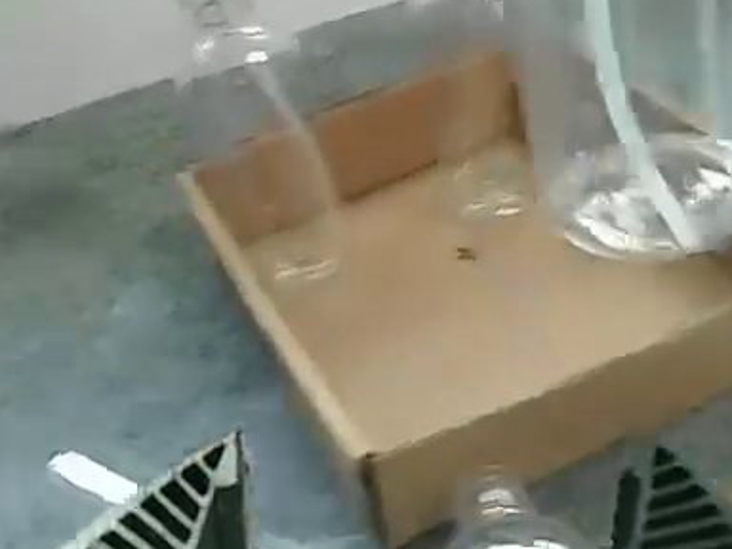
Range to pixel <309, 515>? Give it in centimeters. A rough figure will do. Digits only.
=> 24
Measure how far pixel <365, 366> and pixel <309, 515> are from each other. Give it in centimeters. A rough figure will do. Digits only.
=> 6
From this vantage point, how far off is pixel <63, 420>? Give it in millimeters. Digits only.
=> 282
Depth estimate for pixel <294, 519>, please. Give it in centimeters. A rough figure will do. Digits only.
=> 24
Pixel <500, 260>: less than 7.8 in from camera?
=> No.
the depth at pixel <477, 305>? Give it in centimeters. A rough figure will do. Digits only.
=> 29
